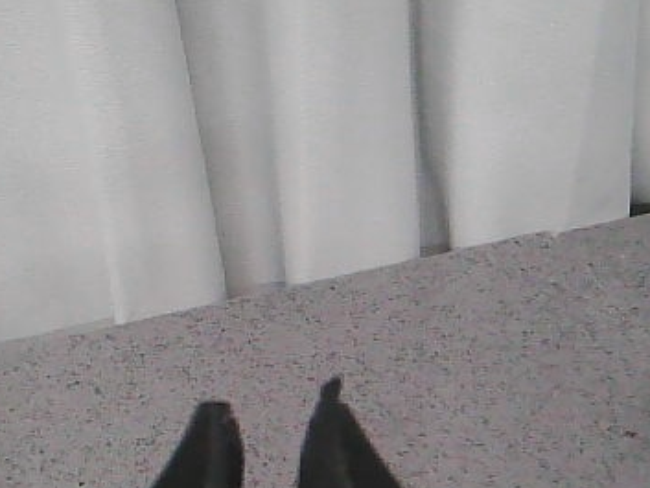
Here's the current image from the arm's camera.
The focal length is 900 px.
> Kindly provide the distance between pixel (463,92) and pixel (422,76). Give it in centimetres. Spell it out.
Three centimetres.
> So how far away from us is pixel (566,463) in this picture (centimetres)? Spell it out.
Forty-seven centimetres.
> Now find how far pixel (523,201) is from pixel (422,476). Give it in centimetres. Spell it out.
Twenty-one centimetres.
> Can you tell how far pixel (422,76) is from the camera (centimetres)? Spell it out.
Fifty-six centimetres.
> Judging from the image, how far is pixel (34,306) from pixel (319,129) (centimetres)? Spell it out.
Twenty-one centimetres.
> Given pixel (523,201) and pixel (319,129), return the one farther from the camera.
Pixel (523,201).
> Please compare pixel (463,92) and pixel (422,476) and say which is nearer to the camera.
Pixel (422,476).
